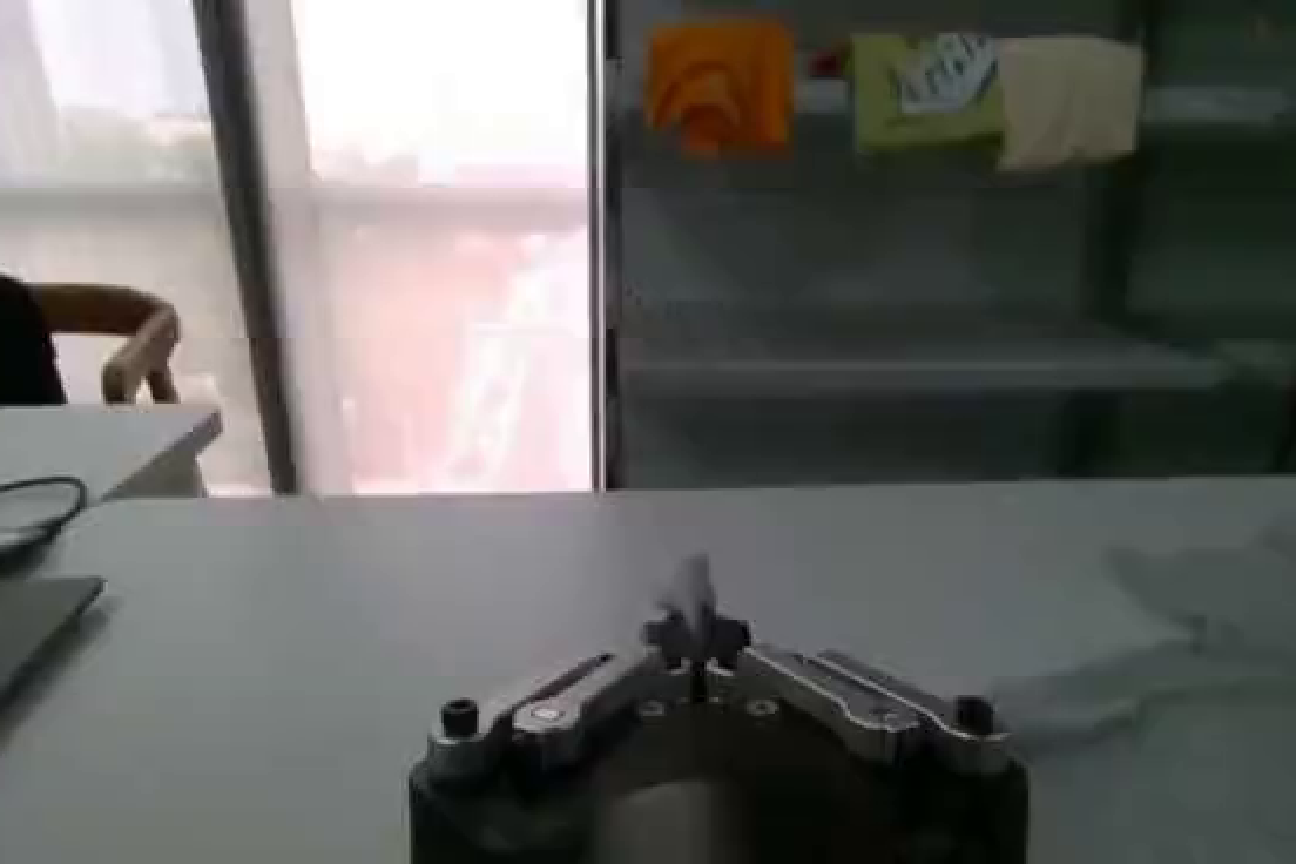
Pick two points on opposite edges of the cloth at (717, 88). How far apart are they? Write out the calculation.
Real size ~ 17.5 cm
Edges: (649, 88), (792, 88)
Size in pixels = 792 - 649 = 143 px
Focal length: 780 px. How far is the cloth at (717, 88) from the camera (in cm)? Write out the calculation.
Distance from the camera = focal length * real size / size in pixels = 780 * 17.5 / 143 = 95.5 cm
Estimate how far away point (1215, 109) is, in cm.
101.2
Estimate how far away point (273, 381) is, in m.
1.625
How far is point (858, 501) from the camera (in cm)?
52.0
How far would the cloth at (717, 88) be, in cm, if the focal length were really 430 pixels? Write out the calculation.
Distance from the camera = focal length * real size / size in pixels = 430 * 17.5 / 143 = 52.6 cm
